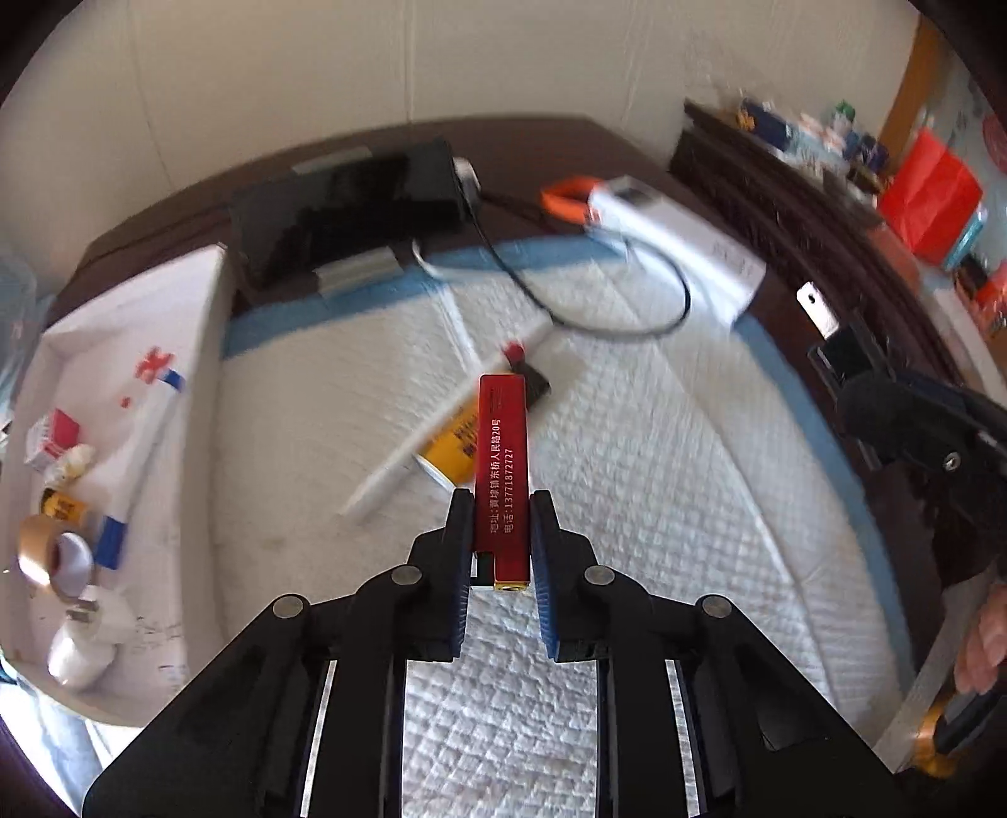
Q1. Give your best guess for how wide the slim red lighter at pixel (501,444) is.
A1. 0.7 inches

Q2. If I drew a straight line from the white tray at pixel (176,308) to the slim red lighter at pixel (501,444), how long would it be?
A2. 11.6 inches

